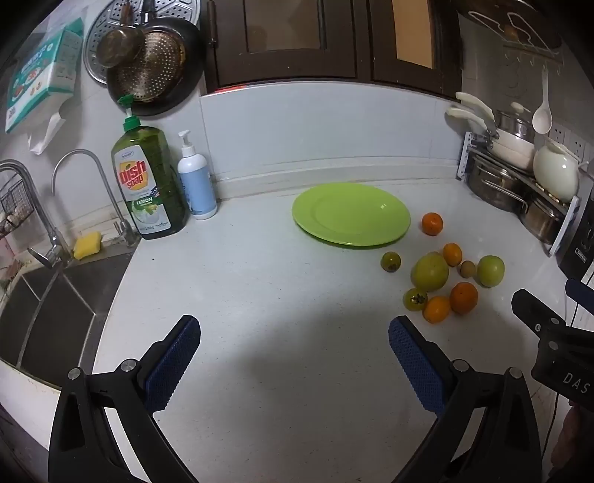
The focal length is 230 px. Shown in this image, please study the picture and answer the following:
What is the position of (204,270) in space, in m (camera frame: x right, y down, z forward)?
(-0.139, 0.028, 0.332)

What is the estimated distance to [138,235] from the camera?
0.437 metres

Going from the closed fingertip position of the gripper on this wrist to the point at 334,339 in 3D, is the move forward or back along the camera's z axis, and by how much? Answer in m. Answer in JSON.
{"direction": "forward", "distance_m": 0.106}

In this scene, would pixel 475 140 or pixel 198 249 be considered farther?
pixel 475 140

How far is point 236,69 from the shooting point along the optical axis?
1.258 feet

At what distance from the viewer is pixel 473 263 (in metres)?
0.273

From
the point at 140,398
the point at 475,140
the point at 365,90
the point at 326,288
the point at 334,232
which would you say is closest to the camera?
the point at 140,398

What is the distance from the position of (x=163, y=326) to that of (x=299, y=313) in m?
0.180

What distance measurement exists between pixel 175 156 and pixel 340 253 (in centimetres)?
40.7

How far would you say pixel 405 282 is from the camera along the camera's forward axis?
28.9 centimetres

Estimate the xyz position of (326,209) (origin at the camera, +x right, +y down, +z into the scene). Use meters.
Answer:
(0.062, -0.084, 0.433)

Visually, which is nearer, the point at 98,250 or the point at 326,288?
the point at 326,288

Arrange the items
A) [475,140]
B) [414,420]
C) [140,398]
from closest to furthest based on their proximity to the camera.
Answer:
[140,398] < [414,420] < [475,140]

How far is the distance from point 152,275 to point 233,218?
0.194 meters

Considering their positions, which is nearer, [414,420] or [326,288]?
[414,420]

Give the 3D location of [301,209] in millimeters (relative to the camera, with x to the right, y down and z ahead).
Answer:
(13, -80, 417)

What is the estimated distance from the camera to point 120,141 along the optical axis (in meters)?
0.281

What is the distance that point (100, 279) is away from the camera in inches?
14.23

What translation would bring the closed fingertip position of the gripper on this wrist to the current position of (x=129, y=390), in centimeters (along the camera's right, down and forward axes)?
(-5.3, 1.0, -8.1)

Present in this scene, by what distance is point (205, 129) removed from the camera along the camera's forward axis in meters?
0.409

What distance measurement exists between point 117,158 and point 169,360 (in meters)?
0.398

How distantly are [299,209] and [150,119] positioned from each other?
15.13 inches

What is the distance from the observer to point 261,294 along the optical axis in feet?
0.954

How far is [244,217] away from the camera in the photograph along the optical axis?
443mm

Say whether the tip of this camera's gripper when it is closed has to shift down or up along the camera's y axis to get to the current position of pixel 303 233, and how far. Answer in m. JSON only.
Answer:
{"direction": "up", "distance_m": 0.068}

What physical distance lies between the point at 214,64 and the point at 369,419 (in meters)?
0.664

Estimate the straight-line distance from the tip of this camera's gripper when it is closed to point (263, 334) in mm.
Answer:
134
